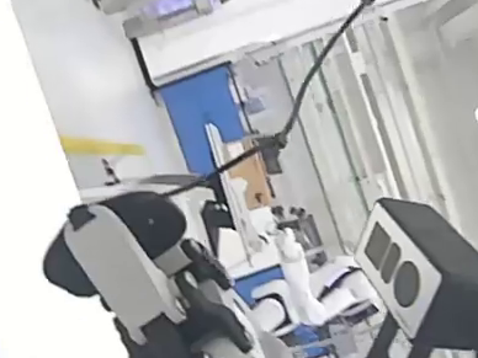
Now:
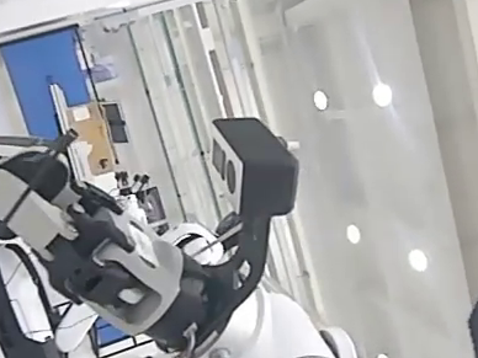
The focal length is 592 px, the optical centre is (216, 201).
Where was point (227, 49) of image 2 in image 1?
[379, 72]
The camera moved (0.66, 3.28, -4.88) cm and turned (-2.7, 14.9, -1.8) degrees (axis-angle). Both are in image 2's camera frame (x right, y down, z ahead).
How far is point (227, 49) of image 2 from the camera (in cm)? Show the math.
In image 1: (379, 72)
Lens distortion: small
Without the rotation = (379, 72) rotated by (2.7, -14.9, 1.8) degrees = (226, 50)
Shift in x = 226 - 227 = -1 px, too small to triangulate
Estimated depth: about 633.1 cm
